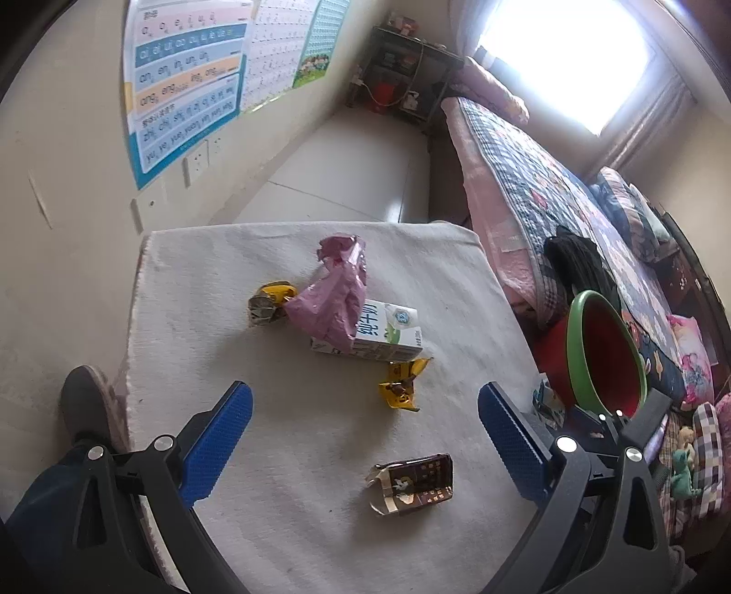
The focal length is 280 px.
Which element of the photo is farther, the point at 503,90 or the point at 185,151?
the point at 503,90

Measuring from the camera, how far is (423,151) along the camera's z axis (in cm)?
167.5

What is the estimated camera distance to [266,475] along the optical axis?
0.209 metres

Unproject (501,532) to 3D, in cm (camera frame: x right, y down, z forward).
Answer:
(16.8, 27.8, 23.4)

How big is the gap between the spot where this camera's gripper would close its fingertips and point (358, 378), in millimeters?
164

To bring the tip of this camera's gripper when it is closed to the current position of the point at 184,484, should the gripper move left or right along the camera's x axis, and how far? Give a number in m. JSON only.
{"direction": "left", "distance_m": 0.051}

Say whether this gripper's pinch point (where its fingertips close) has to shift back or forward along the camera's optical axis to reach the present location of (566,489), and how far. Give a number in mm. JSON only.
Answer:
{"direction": "back", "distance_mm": 85}

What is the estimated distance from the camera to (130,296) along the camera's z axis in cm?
45.9

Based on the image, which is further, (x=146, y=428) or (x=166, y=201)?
(x=166, y=201)

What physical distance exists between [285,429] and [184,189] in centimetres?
61.7

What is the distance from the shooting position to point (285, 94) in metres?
0.789

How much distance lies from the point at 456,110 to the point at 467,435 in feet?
5.334

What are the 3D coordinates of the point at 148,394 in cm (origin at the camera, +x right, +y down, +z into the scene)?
(-20.9, 8.4, 20.1)

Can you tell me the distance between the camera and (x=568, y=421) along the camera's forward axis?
1.011 ft

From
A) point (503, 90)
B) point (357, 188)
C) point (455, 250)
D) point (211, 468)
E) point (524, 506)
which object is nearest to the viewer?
point (211, 468)

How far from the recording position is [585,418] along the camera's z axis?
0.795ft

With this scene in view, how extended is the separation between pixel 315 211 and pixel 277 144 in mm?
358

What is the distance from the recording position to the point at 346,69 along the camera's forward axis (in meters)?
1.291

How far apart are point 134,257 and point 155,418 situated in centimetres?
43.3

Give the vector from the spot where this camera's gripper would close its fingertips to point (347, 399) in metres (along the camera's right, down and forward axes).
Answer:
(-0.018, 0.058, 0.144)

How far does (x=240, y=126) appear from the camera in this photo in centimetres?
64.2

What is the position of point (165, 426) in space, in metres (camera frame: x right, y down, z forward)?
(-0.186, 0.110, 0.195)

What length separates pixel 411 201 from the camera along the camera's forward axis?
4.219ft

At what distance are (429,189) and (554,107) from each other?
5.771ft

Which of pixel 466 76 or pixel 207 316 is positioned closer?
pixel 207 316

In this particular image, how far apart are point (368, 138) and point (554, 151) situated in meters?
1.850

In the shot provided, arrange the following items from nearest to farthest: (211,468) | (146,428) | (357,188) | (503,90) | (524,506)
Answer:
(211,468) < (146,428) < (524,506) < (357,188) < (503,90)
